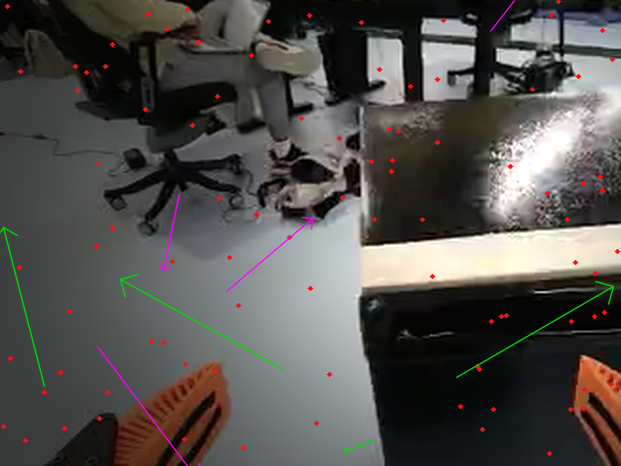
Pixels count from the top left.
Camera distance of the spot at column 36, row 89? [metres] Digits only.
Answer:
4.75
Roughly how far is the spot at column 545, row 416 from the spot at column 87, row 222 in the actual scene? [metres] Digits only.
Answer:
2.34
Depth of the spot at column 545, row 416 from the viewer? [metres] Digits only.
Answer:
0.31
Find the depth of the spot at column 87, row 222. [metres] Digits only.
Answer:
2.32
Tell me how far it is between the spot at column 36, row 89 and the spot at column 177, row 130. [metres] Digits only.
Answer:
3.42
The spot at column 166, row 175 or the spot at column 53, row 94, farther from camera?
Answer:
spot at column 53, row 94
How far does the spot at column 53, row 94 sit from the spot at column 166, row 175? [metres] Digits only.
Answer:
2.79
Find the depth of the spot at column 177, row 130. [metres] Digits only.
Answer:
2.04
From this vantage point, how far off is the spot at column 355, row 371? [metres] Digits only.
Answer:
1.25
